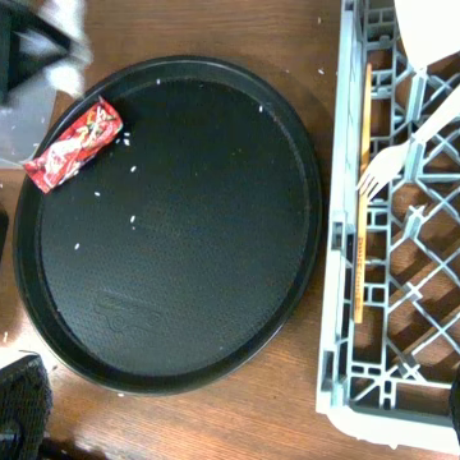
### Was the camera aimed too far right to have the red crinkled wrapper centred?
yes

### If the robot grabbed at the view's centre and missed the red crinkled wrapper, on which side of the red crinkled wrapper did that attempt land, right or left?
right

